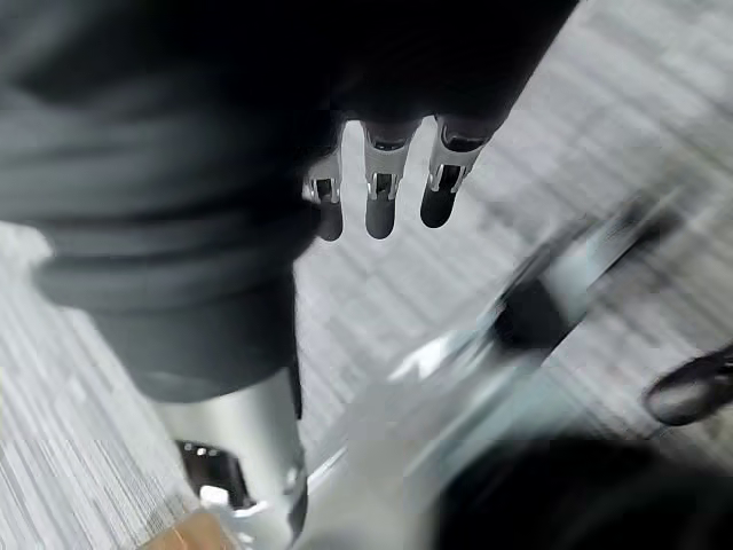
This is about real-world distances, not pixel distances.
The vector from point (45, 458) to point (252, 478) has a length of 1.511 m.
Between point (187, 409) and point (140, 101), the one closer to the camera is point (140, 101).
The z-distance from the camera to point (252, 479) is 0.081 m.
